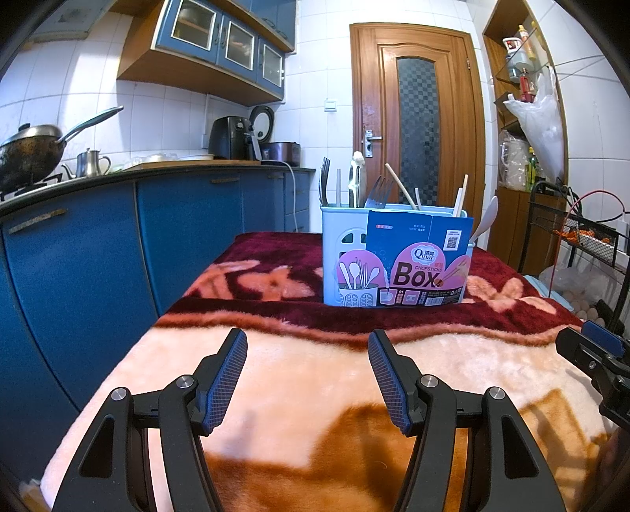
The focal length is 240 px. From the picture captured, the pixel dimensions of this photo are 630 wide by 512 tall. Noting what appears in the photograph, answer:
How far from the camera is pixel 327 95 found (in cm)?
131.0

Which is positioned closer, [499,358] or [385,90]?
[499,358]

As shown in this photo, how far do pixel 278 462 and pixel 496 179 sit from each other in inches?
63.29

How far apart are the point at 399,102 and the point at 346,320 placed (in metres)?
1.517

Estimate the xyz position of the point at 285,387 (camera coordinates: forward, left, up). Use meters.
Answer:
(0.158, 0.017, -0.084)

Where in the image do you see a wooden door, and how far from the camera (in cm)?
(417, 130), 120.6 cm

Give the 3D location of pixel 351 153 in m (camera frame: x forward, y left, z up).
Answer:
(1.417, -0.269, 0.740)

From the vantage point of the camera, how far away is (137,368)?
0.157 m

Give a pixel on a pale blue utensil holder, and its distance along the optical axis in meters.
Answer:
(333,252), 0.254 meters

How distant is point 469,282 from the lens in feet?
1.065

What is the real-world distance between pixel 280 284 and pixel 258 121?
1444mm

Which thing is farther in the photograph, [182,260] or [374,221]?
[182,260]

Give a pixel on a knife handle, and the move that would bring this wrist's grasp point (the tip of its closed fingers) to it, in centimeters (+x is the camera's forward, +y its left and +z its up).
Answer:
[358, 177], offset (15.1, -6.0, 14.8)

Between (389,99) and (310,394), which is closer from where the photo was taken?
(310,394)

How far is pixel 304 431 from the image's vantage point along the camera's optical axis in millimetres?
124

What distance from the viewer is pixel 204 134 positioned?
1197 millimetres

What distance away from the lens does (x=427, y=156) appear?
124.7 cm

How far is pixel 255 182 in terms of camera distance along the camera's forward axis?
0.980m

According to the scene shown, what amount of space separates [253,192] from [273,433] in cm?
97.8

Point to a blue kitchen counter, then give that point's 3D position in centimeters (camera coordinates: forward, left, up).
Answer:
[117, 220], at (44.2, 46.1, 11.8)

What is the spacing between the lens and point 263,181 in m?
1.032

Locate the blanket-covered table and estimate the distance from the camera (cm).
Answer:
(315,366), 17.9 cm

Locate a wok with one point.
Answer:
(31, 149)
